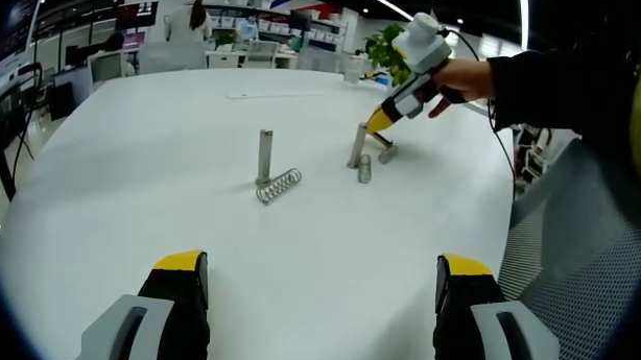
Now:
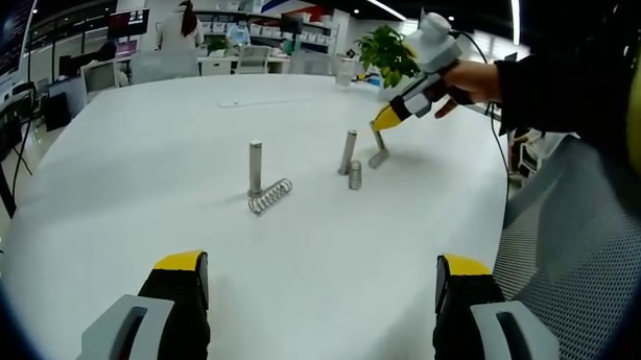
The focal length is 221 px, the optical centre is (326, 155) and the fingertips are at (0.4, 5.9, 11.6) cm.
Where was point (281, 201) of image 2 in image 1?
[290, 191]
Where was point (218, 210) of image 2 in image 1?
[224, 199]
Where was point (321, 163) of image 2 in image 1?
[330, 155]
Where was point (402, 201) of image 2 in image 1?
[410, 197]
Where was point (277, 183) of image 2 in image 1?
[286, 172]
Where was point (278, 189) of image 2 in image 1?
[286, 179]
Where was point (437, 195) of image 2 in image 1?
[443, 194]
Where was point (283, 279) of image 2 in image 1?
[290, 271]
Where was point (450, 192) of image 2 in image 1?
[455, 191]
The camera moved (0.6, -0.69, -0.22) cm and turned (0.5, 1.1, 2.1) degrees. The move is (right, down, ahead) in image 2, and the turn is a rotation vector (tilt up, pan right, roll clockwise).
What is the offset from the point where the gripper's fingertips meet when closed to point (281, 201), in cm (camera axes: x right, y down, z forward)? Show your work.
Match in image 1: (290, 191)
Lens distortion: small
With the camera's turn undone = (290, 191) rotated by (-0.5, -1.1, -2.1) degrees = (287, 194)
Parallax in y = 194 − 201 = -7 px, too small to triangulate
Depth ≈ 21.7 cm
Right of the camera ≈ -4.6 cm
Down from the camera ≈ 4.7 cm
Offset = (right, down, depth) − fingertips = (-4.6, 4.7, 21.7) − (0.4, 5.9, 11.6) = (-5.0, -1.2, 10.1) cm
Between the fingers? no
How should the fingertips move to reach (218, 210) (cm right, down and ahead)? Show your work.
Match in image 1: (224, 199)
Lens distortion: too large to triangulate
Depth ≈ 18.6 cm
Right of the camera ≈ -10.2 cm
Down from the camera ≈ 5.2 cm
Offset = (right, down, depth) − fingertips = (-10.2, 5.2, 18.6) − (0.4, 5.9, 11.6) = (-10.6, -0.7, 7.0) cm
Between the fingers? no
